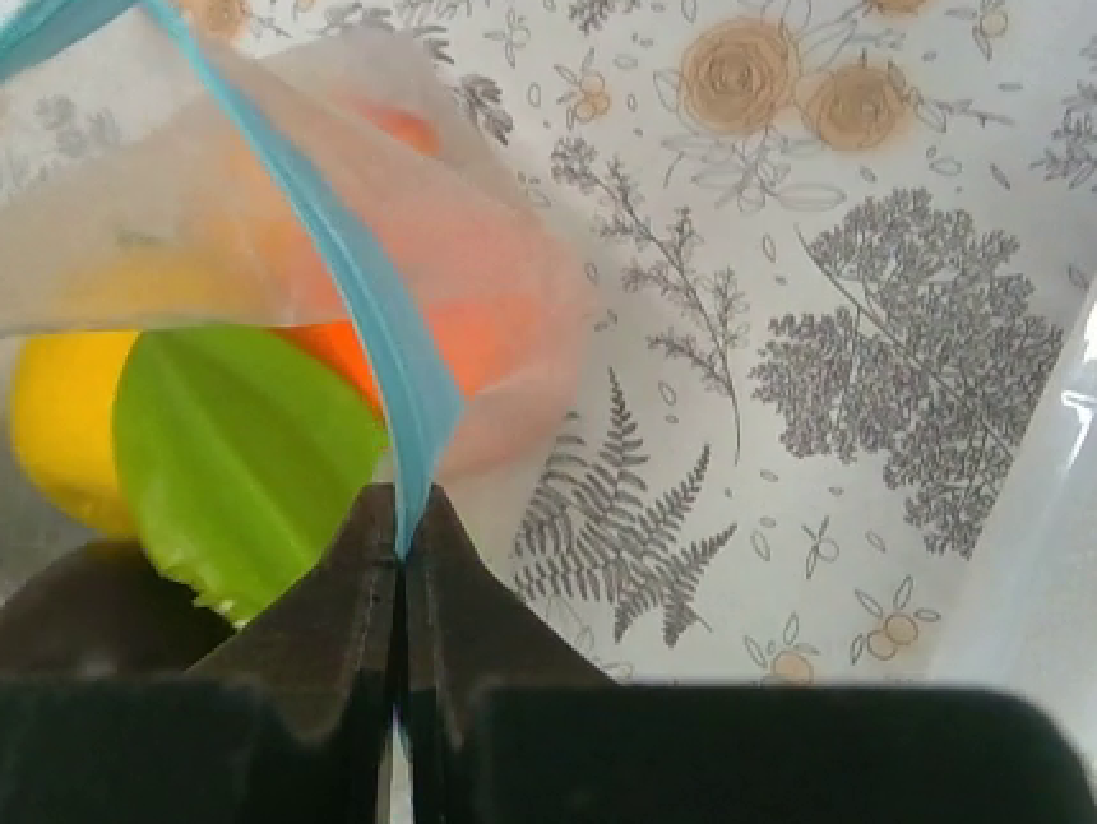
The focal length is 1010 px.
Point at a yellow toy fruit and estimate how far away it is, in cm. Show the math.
Position in the image: (65, 389)
Endpoints: (71, 515), (76, 331)
Size in pixels = √((76 − 71)² + (515 − 331)²) = 184 px
Real size ≈ 4.5 cm
Distance from the camera = focal length × real size ÷ size in pixels = 1010 × 4.5 ÷ 184 = 24.7 cm
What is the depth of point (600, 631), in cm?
36.1
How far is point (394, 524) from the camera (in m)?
0.12
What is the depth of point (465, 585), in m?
0.10
